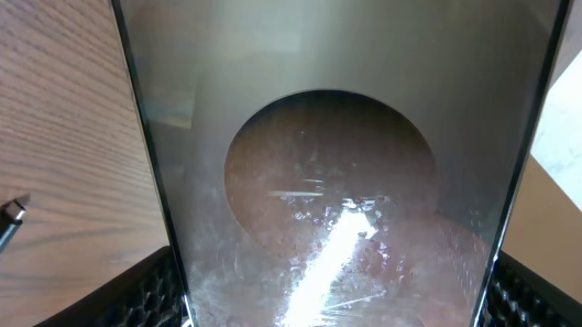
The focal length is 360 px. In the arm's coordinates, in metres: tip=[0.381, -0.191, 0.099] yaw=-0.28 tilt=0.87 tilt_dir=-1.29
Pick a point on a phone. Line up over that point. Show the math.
Phone: pixel (341, 63)
Where the gripper would land: (328, 269)
Error right in the image ≈ 0.020 m
Error up in the image ≈ 0.044 m
Image right, in the arm's axes = (cos(yaw), sin(yaw)) = (cos(-0.28), sin(-0.28)) = (0.961, -0.276)
Image up, in the arm's axes = (-sin(yaw), cos(yaw)) = (0.276, 0.961)
Move = error right · image right + error up · image up = 0.020 · (0.961, -0.276) + 0.044 · (0.276, 0.961) = (0.031, 0.037) m
New position = tip + move = (0.381, -0.191) + (0.031, 0.037) = (0.412, -0.154) m
Length of the move = √(0.031² + 0.037²) = 0.048 m
Lined up to begin with (within 0.02 m)? 0.048 ≥ 0.02, so no
